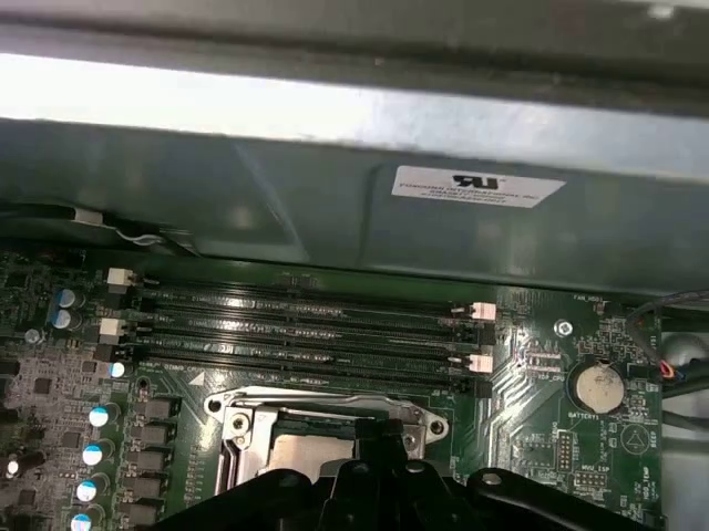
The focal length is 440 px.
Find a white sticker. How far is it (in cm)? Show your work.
Pixel: (429, 183)
Edge pixels: (394, 180), (549, 194)
Size in the image = √((549 - 394)² + (194 - 180)²) = 156 px
Real size ≈ 3.0 cm
Distance = focal length × real size / size in the image = 440 × 3.0 / 156 = 8.5 cm
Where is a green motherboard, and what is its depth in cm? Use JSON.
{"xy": [535, 376], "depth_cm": 18.8}
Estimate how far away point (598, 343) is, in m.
0.190
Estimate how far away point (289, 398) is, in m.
0.183
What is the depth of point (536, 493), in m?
0.101
